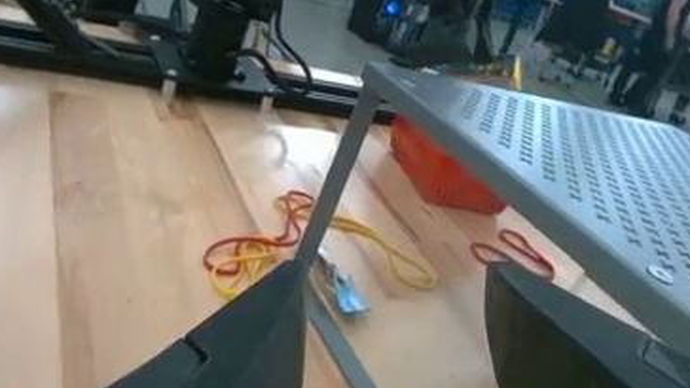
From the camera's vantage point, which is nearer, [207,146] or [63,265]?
[63,265]

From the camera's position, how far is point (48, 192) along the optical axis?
1.341 ft

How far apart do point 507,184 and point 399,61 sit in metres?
0.248

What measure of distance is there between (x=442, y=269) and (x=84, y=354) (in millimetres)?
285

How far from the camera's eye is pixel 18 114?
487 mm

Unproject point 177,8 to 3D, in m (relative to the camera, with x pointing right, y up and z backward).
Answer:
(-0.208, 0.231, -0.758)

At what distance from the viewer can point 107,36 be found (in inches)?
27.25

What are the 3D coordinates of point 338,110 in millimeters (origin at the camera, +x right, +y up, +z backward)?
(-8, 101, -740)

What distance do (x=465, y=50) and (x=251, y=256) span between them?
0.220m

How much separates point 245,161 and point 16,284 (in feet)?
0.827

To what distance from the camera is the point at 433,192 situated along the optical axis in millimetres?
602

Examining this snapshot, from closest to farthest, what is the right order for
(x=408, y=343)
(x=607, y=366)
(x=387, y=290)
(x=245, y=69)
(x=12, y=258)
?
(x=607, y=366) → (x=12, y=258) → (x=408, y=343) → (x=387, y=290) → (x=245, y=69)

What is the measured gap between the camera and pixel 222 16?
24.49 inches

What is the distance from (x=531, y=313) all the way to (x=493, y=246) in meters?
0.490

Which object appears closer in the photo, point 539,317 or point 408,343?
point 539,317

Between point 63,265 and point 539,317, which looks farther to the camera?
point 63,265

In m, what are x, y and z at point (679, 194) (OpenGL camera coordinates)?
(0.177, 0.000, -0.322)

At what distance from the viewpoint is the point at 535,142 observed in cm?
31.2

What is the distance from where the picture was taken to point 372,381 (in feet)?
1.151

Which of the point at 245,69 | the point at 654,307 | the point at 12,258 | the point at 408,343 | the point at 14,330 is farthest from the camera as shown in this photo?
the point at 245,69

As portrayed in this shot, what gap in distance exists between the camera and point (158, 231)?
1.351 ft

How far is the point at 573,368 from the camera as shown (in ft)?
0.255

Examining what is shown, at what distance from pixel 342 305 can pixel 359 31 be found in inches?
180.26
